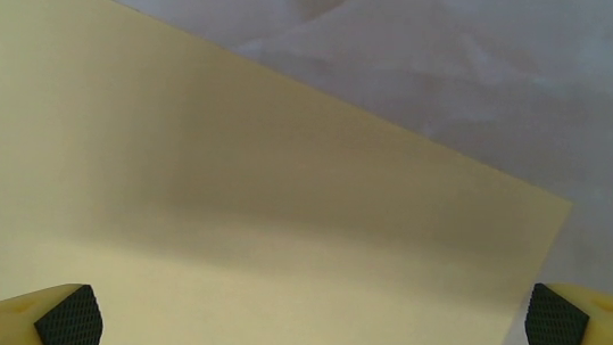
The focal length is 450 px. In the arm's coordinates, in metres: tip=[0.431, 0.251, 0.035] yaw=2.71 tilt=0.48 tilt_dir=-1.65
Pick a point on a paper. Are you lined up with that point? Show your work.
Paper: at (232, 235)
Spot straight below the gripper: (328, 276)
Error right in the picture ≈ -0.024 m
Error up in the picture ≈ 0.010 m
Picture right, in the arm's axes = (cos(yaw), sin(yaw)) = (cos(2.71), sin(2.71)) = (-0.908, 0.418)
Picture up, in the arm's axes = (-sin(yaw), cos(yaw)) = (-0.418, -0.908)
Move = error right × picture right + error up × picture up = -0.024 × (-0.908, 0.418) + 0.010 × (-0.418, -0.908) = (0.018, -0.019) m
Target = tip + move = (0.431, 0.251) + (0.018, -0.019) = (0.449, 0.232) m
Length of the move = √(0.018² + (-0.019)²) = 0.026 m
Lined up (within 0.02 m)? 0.026 ≥ 0.02, so no
